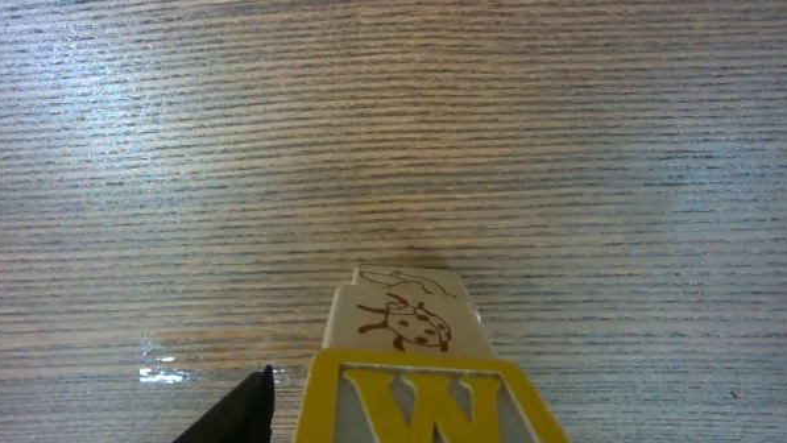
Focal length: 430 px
Give the lateral move that would center the gripper on the tower at 404,394. (Unit: millimeters)
Right: 6 mm
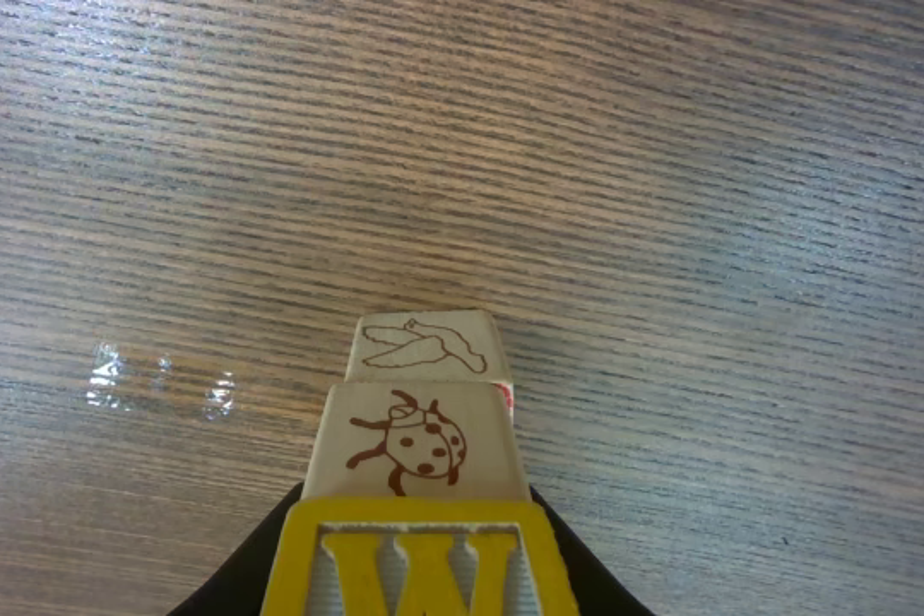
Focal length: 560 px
Give the lateral move that would center the gripper on the bird cube at 425,344. (Unit: millimeters)
Right: 2 mm
